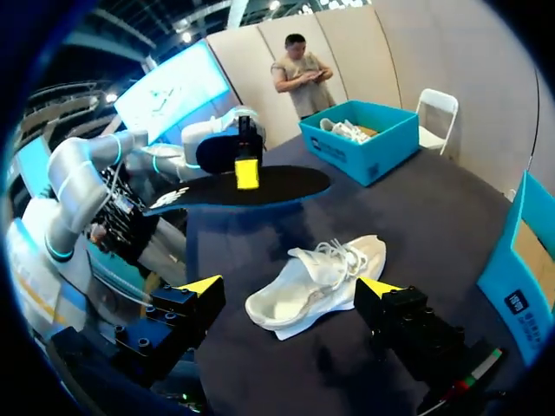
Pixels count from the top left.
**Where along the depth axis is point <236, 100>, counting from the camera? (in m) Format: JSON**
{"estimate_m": 1.531}

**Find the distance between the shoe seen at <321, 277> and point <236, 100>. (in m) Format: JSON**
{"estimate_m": 1.873}

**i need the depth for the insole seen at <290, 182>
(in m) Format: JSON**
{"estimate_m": 0.221}

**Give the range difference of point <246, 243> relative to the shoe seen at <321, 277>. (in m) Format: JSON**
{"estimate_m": 0.302}

